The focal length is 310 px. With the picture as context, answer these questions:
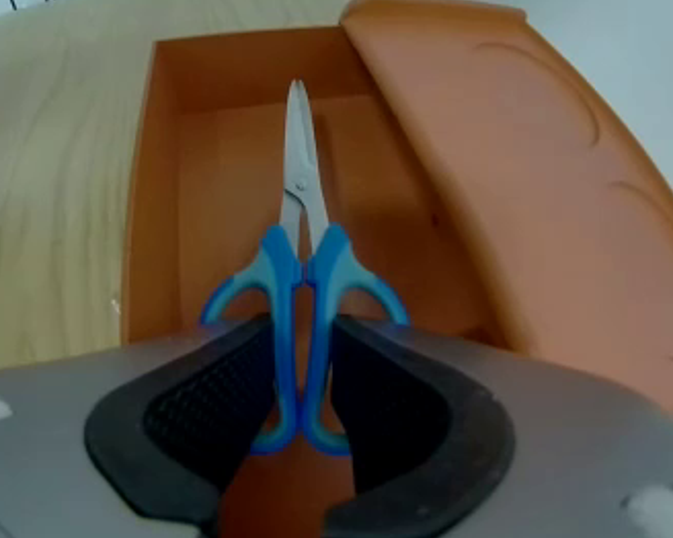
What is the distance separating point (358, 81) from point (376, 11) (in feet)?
0.162

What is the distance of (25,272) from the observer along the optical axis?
11.9cm

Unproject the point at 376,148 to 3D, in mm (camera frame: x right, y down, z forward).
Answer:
(25, -70, 175)

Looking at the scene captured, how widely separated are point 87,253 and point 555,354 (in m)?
0.199

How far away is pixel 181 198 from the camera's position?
0.483 feet

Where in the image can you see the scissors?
[302,290]

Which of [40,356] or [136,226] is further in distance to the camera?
[40,356]

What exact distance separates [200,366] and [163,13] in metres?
0.310

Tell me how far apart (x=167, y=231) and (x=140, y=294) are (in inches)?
1.70

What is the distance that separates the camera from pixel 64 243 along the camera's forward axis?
0.128 meters

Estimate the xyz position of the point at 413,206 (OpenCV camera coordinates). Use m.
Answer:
(0.043, -0.033, 0.169)

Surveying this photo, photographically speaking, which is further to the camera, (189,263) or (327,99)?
(327,99)

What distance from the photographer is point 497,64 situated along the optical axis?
135mm

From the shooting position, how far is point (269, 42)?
12.9 centimetres

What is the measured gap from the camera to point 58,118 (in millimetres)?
145

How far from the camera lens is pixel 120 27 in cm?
17.9

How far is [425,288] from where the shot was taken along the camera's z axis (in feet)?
0.520

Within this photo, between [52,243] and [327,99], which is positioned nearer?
[52,243]
